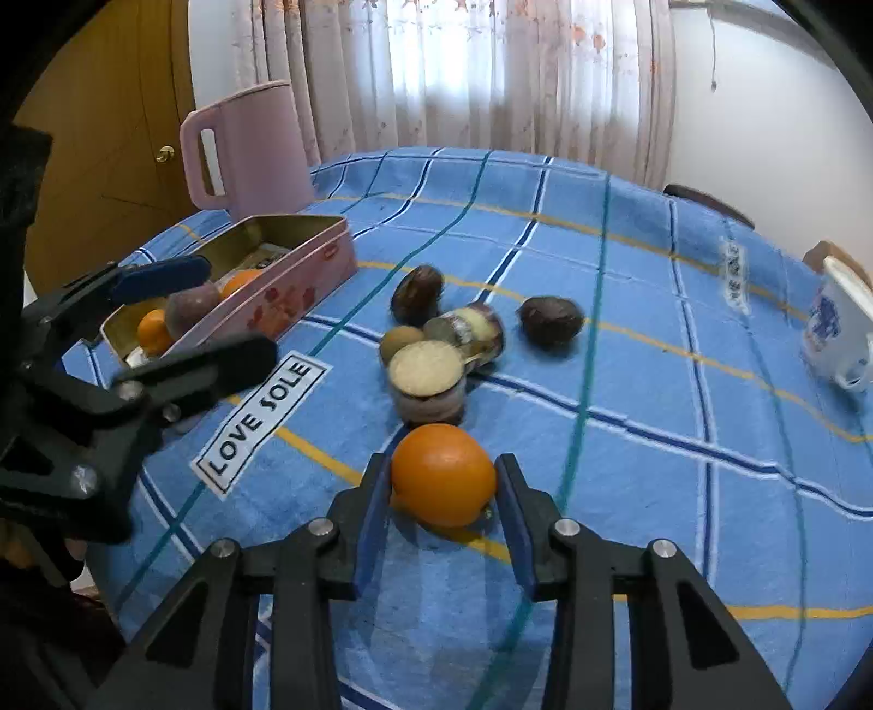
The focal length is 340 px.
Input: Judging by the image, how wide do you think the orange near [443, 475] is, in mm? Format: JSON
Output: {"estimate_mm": 38}
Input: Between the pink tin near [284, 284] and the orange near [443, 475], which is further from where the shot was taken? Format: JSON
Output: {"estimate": "pink tin"}
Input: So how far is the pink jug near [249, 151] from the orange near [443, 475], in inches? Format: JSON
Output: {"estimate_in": 19.0}
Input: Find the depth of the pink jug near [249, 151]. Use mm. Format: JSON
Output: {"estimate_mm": 326}
